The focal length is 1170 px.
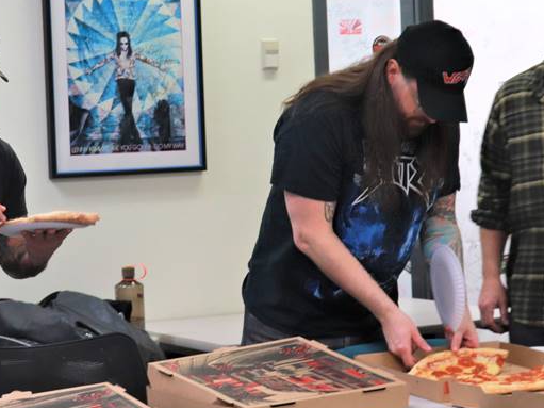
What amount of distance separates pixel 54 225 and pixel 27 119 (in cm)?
151

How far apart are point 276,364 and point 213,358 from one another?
145 millimetres

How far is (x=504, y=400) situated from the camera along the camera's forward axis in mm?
2364

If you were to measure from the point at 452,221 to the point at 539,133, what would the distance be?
47 cm

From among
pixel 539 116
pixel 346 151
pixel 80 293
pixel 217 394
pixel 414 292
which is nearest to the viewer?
pixel 217 394

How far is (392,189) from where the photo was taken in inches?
109

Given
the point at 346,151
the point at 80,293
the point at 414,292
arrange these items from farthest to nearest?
the point at 414,292 > the point at 80,293 > the point at 346,151

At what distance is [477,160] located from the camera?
567 centimetres

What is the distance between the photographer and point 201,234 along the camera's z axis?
4.49 meters

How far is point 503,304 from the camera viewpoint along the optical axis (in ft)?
10.9

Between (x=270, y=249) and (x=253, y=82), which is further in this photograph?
(x=253, y=82)

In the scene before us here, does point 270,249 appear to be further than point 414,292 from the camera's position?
No

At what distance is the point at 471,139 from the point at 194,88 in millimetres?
1730

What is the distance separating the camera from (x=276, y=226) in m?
2.84

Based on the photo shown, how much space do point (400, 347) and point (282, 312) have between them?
0.31 metres

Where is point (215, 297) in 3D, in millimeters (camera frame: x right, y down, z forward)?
(-218, 362, 4529)

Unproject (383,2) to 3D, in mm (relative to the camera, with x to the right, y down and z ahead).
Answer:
(469, -844, 4946)

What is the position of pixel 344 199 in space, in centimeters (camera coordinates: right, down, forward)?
(17, -1, 276)

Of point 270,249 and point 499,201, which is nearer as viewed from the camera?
point 270,249

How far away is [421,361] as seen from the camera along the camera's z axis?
106 inches

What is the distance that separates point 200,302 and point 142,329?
579 millimetres

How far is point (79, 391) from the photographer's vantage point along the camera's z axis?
2.40 meters

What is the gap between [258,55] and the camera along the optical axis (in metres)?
4.56
